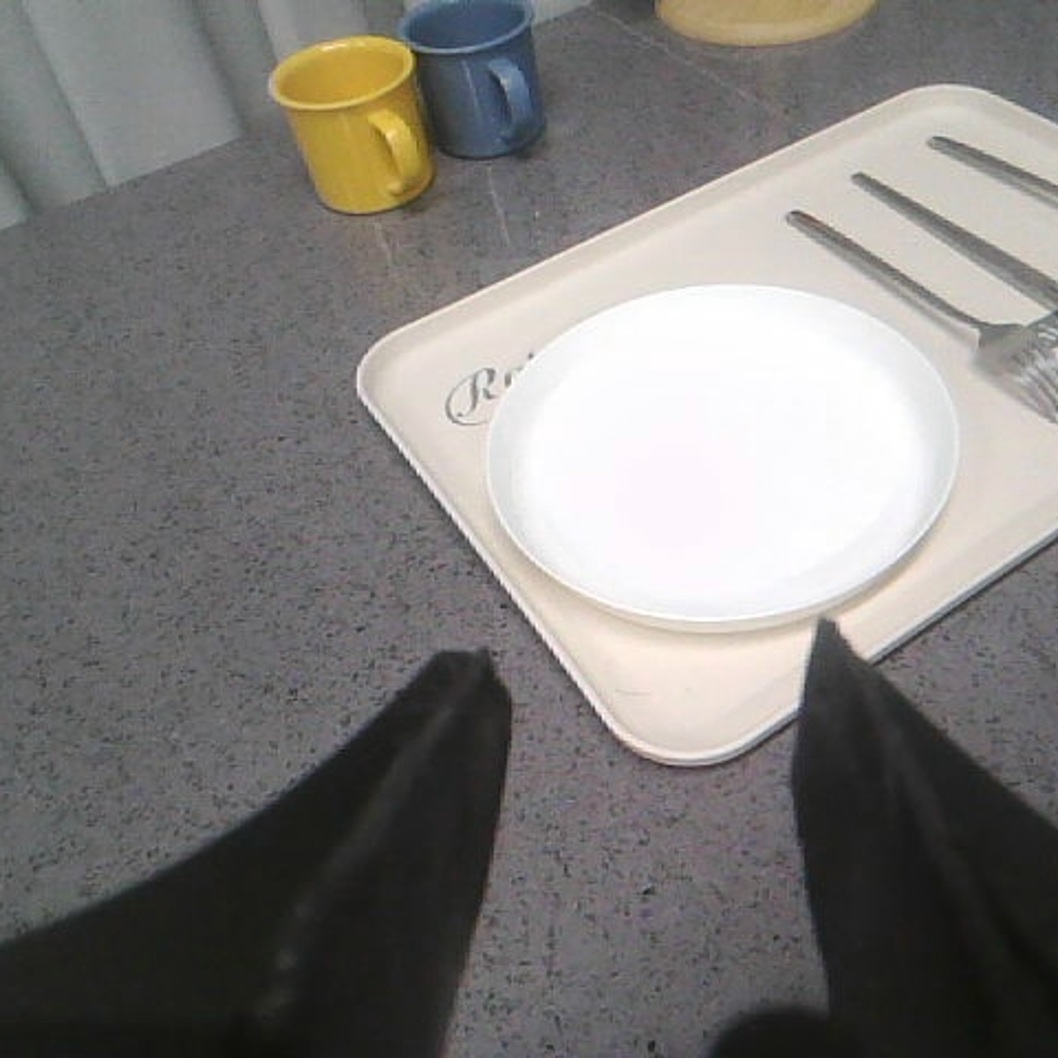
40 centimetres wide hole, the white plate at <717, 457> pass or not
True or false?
true

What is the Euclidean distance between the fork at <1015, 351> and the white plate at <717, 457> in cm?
roughly 13.4 centimetres

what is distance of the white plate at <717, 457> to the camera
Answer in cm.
Close to 43.3 centimetres.

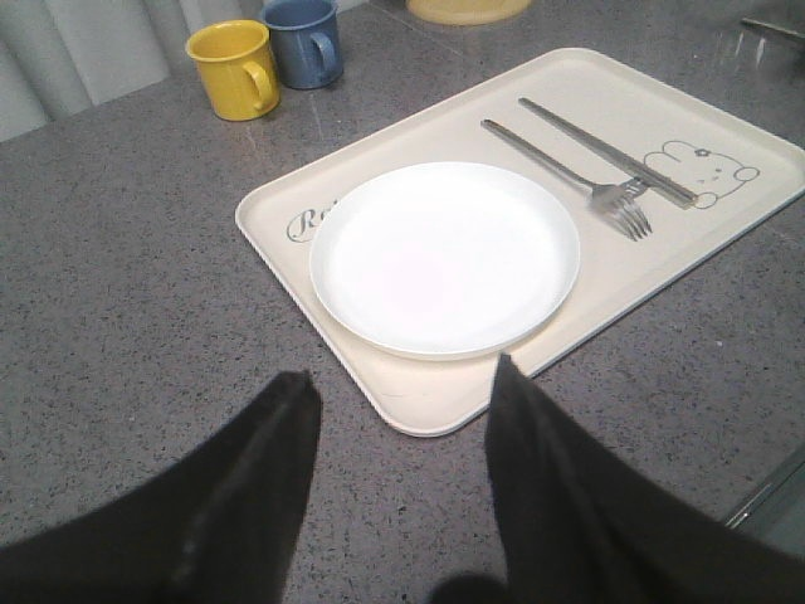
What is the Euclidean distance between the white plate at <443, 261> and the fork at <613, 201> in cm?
roughly 13.8 centimetres

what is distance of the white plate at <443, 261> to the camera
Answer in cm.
Close to 43.2 centimetres.

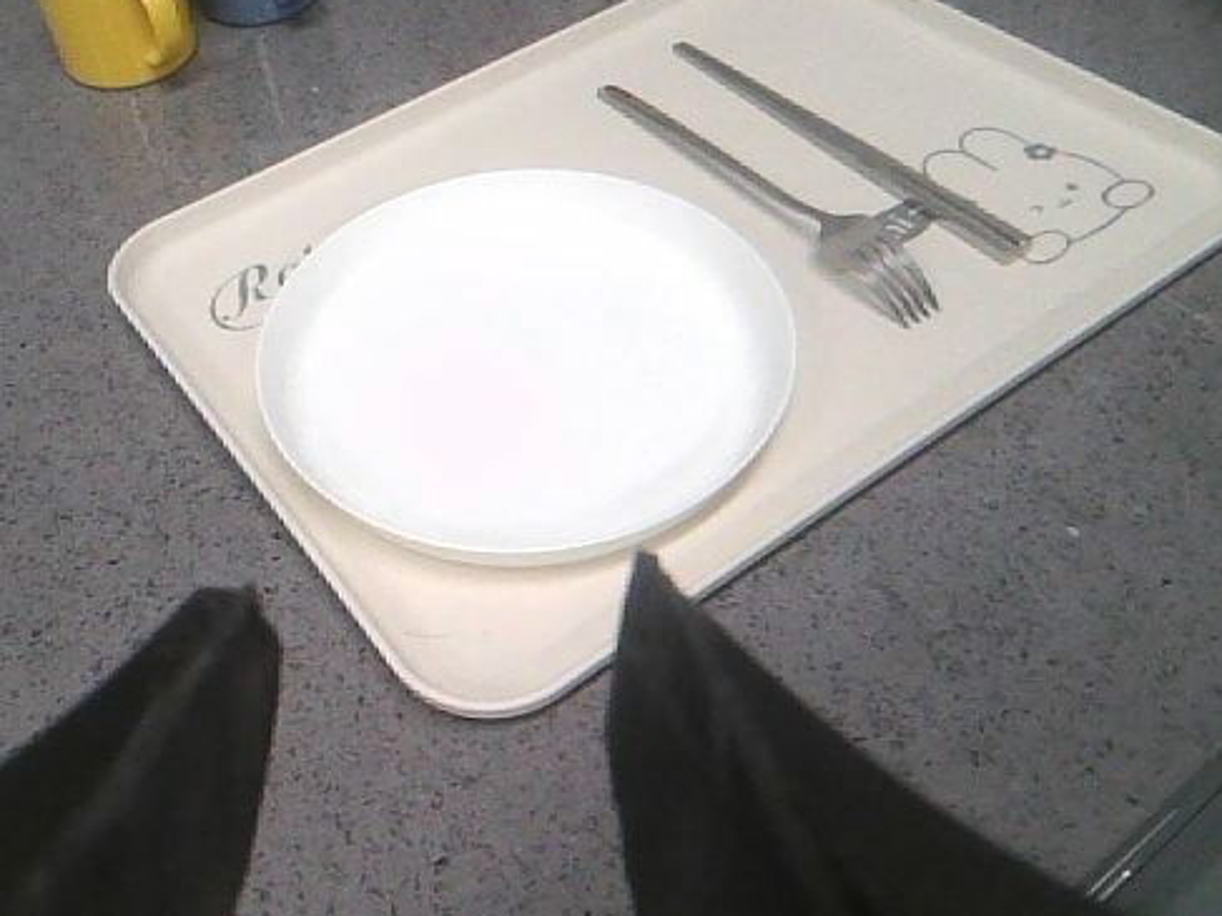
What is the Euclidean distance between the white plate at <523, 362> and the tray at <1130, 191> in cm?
roughly 24.3 centimetres

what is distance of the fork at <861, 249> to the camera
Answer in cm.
Close to 46.1 centimetres.

